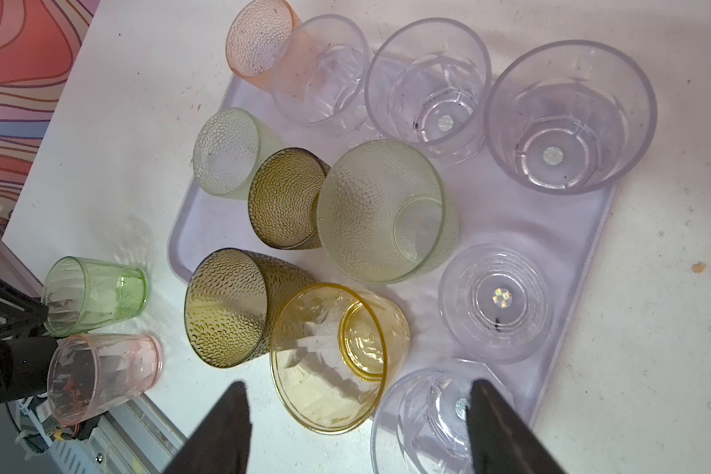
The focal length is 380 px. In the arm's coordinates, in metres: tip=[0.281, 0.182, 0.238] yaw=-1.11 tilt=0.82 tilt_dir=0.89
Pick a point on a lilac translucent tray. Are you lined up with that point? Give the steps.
Lilac translucent tray: pixel (546, 226)
Going straight down, the gripper lands at: (467, 327)
Offset right in the image ≈ 0.063 m
Offset up in the image ≈ 0.068 m
Image right, in the arm's axes = (cos(yaw), sin(yaw)) = (cos(-1.11), sin(-1.11)) = (0.445, -0.896)
Image up, in the arm's axes = (-sin(yaw), cos(yaw)) = (0.896, 0.445)
Move = offset right * image right + offset up * image up = 0.063 * (0.445, -0.896) + 0.068 * (0.896, 0.445) = (0.089, -0.026) m
Goal = tip + move = (0.281, 0.182) + (0.089, -0.026) = (0.370, 0.156) m
Distance to move = sqrt(0.089^2 + (-0.026)^2) = 0.093 m
Lined up (within 0.02 m)? 0.093 >= 0.02, so no
